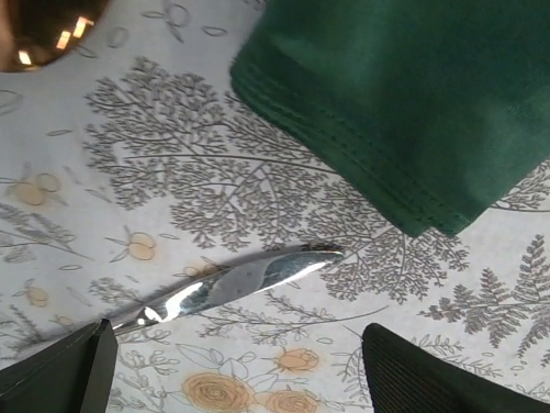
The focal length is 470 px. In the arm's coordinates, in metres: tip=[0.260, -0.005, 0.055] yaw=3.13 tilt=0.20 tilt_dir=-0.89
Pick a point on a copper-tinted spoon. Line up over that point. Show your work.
Copper-tinted spoon: pixel (12, 33)
Spot straight below the gripper: (252, 241)
Offset right in the image ≈ -0.066 m
Offset up in the image ≈ 0.076 m
Image right, in the arm's axes = (cos(yaw), sin(yaw)) = (cos(3.13), sin(3.13)) = (-1.000, 0.012)
Image up, in the arm's axes = (-sin(yaw), cos(yaw)) = (-0.012, -1.000)
Move = offset right * image right + offset up * image up = -0.066 * (-1.000, 0.012) + 0.076 * (-0.012, -1.000) = (0.065, -0.077) m
Goal = tip + move = (0.260, -0.005) + (0.065, -0.077) = (0.325, -0.082) m
Distance to move = sqrt(0.065^2 + (-0.077)^2) = 0.101 m
Lined up already (within 0.02 m)? 0.101 >= 0.02, so no
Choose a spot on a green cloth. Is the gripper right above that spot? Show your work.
Green cloth: pixel (433, 92)
Spot straight below the gripper: (252, 241)
Offset right in the image ≈ 0.047 m
Offset up in the image ≈ 0.069 m
Image right, in the arm's axes = (cos(yaw), sin(yaw)) = (cos(3.13), sin(3.13)) = (-1.000, 0.012)
Image up, in the arm's axes = (-sin(yaw), cos(yaw)) = (-0.012, -1.000)
Move = offset right * image right + offset up * image up = 0.047 * (-1.000, 0.012) + 0.069 * (-0.012, -1.000) = (-0.048, -0.068) m
Goal = tip + move = (0.260, -0.005) + (-0.048, -0.068) = (0.212, -0.073) m
Distance to move = sqrt((-0.048)^2 + (-0.068)^2) = 0.083 m
Lined up (within 0.02 m)? 0.083 >= 0.02, so no
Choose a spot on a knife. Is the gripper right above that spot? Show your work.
Knife: pixel (273, 269)
Spot straight below the gripper: (252, 241)
Offset right in the image ≈ 0.009 m
Offset up in the image ≈ -0.013 m
Image right, in the arm's axes = (cos(yaw), sin(yaw)) = (cos(3.13), sin(3.13)) = (-1.000, 0.012)
Image up, in the arm's axes = (-sin(yaw), cos(yaw)) = (-0.012, -1.000)
Move = offset right * image right + offset up * image up = 0.009 * (-1.000, 0.012) + (-0.013) * (-0.012, -1.000) = (-0.009, 0.013) m
Goal = tip + move = (0.260, -0.005) + (-0.009, 0.013) = (0.251, 0.008) m
Distance to move = sqrt((-0.009)^2 + 0.013^2) = 0.016 m
Lined up (within 0.02 m)? 0.016 < 0.02, so yes
